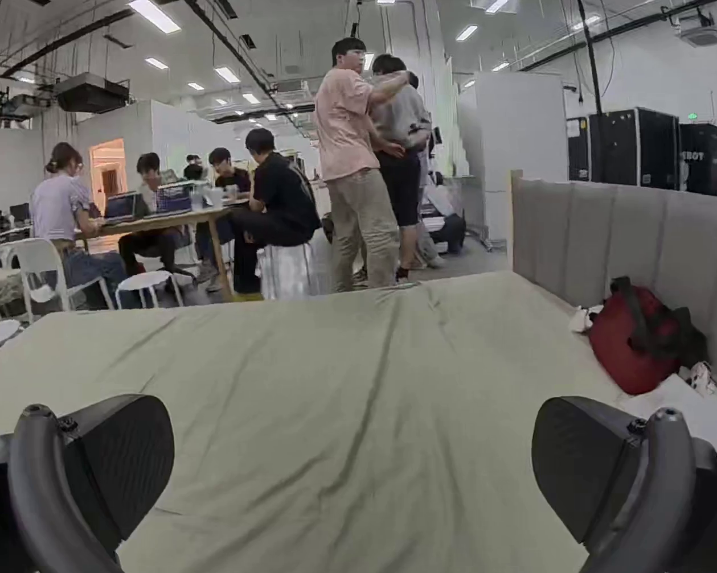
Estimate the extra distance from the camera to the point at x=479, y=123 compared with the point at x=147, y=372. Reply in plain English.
The range offset of the point at x=479, y=123 beyond the point at x=147, y=372 is 2.05m.
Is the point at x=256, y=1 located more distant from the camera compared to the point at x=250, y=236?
yes
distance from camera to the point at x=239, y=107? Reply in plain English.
The scene depth at the point at x=239, y=107 is 6.91m.
